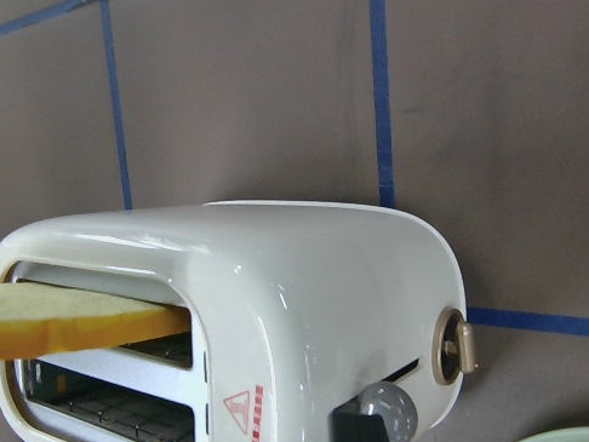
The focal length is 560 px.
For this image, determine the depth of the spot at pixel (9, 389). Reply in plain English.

From the viewpoint of this photo, the spot at pixel (9, 389) is 30.8 cm away.

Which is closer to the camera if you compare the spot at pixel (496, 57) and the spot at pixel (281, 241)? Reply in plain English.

Of the spot at pixel (496, 57) and the spot at pixel (281, 241), the shallower in depth is the spot at pixel (281, 241).

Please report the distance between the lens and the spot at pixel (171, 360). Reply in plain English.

The estimated depth of the spot at pixel (171, 360) from the camera is 24.8 cm.

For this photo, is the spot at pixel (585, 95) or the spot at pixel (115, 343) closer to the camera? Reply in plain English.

Measured from the camera, the closer of the spot at pixel (585, 95) and the spot at pixel (115, 343) is the spot at pixel (115, 343).

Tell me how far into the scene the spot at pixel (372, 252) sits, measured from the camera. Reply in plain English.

From the lens, the spot at pixel (372, 252) is about 25.0 cm away.

